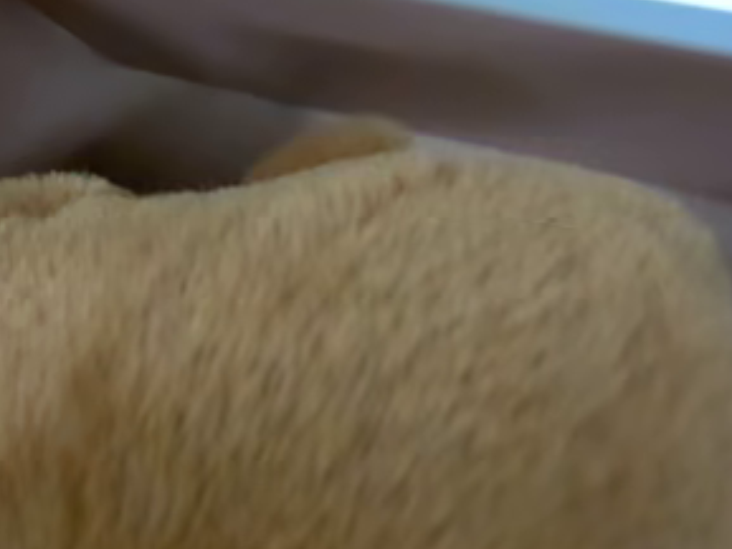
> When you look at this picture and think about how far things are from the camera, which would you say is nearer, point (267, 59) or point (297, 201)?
point (297, 201)
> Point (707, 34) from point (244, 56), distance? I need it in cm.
7.9 cm
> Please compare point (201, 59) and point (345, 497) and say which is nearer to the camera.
point (345, 497)
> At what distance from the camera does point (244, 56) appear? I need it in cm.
14.6 cm
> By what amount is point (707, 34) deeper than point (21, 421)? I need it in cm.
3.4 cm
